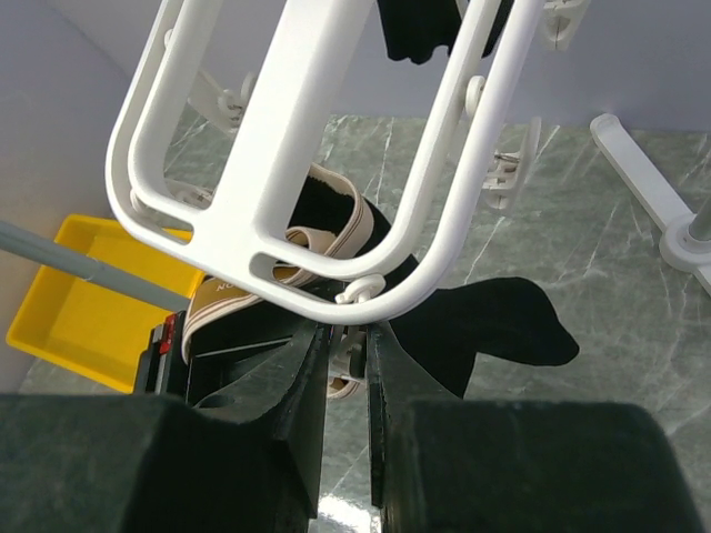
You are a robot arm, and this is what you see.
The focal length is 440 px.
Now determine: pixel (x=217, y=341) or pixel (x=156, y=232), which is farther from the camera?

Pixel (x=217, y=341).

Now find how far pixel (x=202, y=167) is from pixel (x=38, y=26). No need to be exact.

0.34 metres.

Depth reading at pixel (x=38, y=26)? No need to be exact.

0.72 metres.

Using depth, how far is pixel (x=458, y=278) from pixel (x=597, y=43)? No need to be exact.

0.30 metres.

When you look at this picture and think about how far things are from the camera, which would you say is nearer, pixel (x=458, y=278) or pixel (x=187, y=210)?

Pixel (x=187, y=210).

